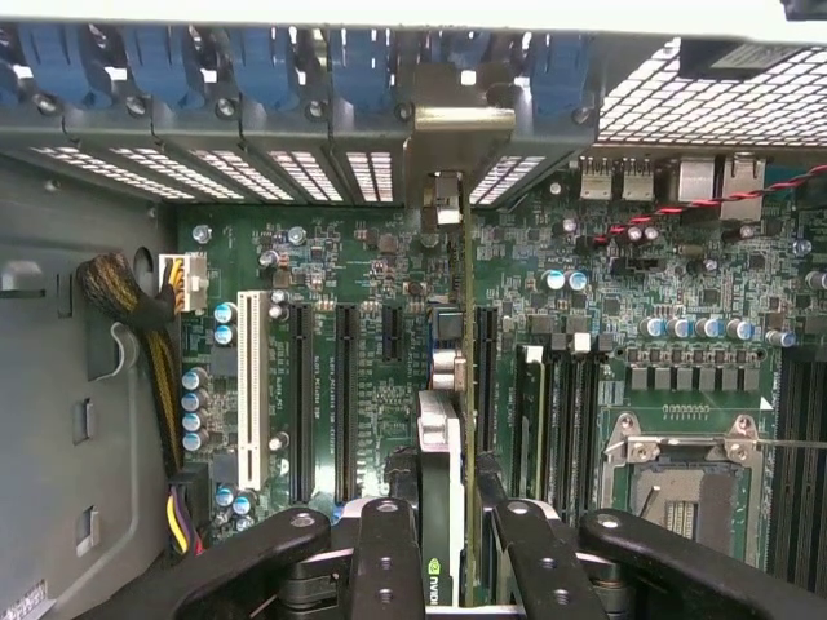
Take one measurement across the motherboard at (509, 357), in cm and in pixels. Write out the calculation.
Real size ≈ 27.6 cm
Opposite edges: (181, 341), (781, 371)
Size in the image = sqrt((781 - 181)^2 + (371 - 341)^2) = 601 px
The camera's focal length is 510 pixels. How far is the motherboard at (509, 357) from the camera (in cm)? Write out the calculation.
Depth = focal length * real size / size in the image = 510 * 27.6 / 601 = 23.4 cm
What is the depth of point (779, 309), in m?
0.233
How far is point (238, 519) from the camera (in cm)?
23.2
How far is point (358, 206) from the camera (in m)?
0.225
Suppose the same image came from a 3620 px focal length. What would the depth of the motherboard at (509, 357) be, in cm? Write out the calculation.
Depth = focal length * real size / size in the image = 3620 * 27.6 / 601 = 166.2 cm
